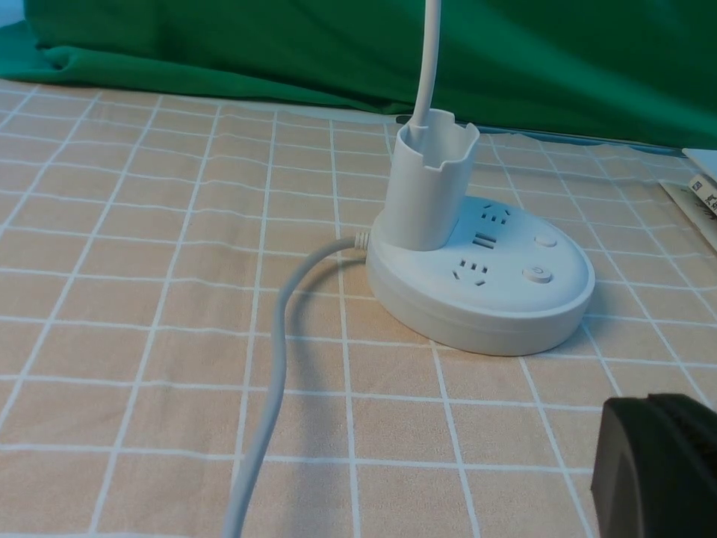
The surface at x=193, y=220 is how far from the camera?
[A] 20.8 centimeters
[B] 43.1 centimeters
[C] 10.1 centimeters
B
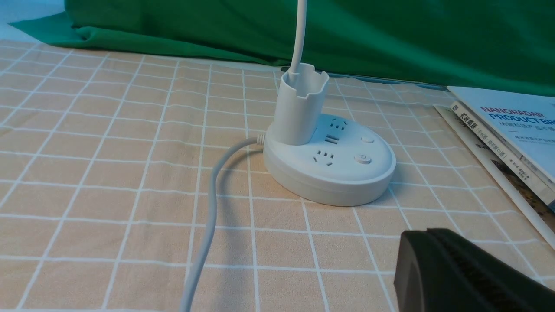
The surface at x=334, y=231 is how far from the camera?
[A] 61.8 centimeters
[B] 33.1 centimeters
B
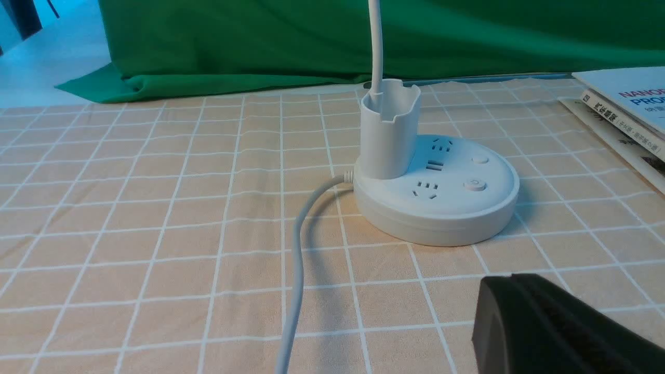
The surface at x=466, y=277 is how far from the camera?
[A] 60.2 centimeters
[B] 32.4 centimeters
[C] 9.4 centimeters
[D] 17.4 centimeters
B
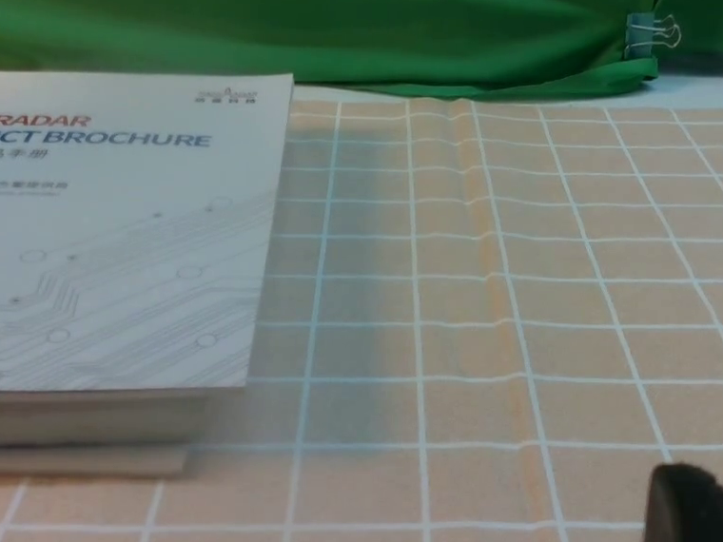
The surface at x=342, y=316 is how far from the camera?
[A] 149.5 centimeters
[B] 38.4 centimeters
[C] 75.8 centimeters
B
